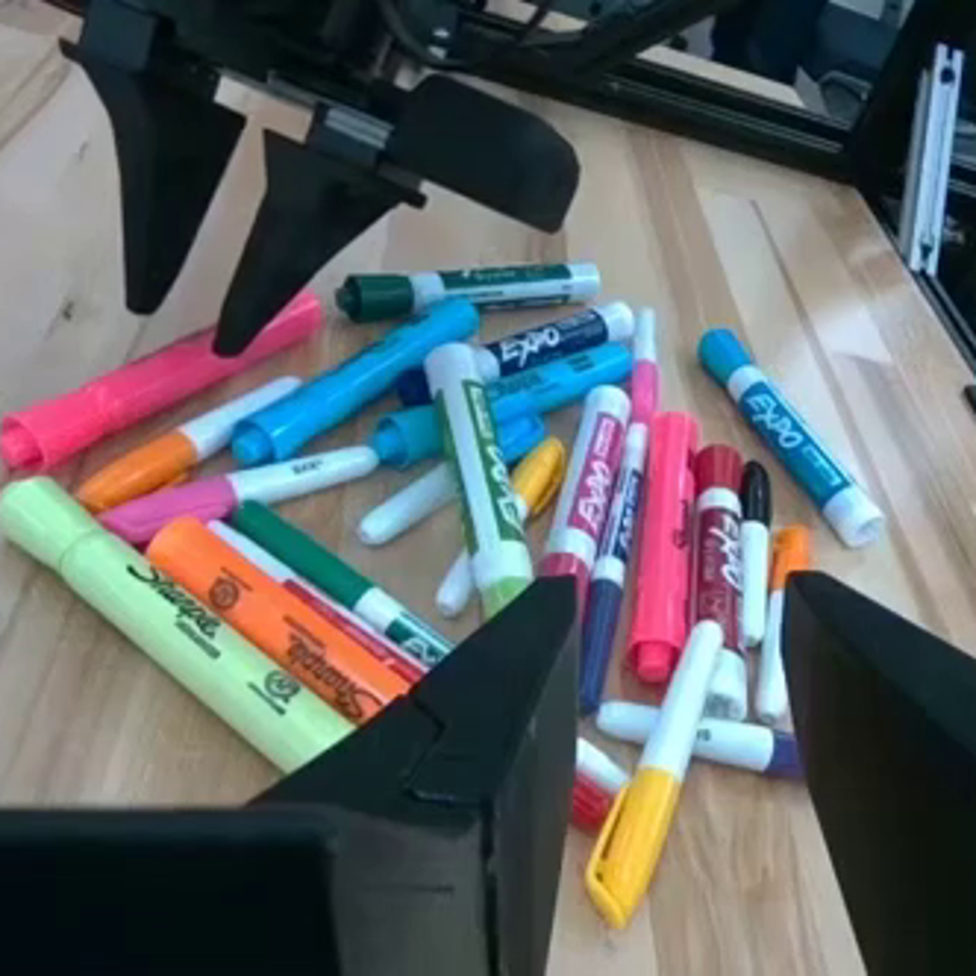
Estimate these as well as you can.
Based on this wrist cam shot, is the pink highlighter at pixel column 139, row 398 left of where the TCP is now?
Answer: yes
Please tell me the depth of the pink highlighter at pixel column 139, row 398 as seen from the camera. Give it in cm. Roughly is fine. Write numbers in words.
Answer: twenty-nine centimetres
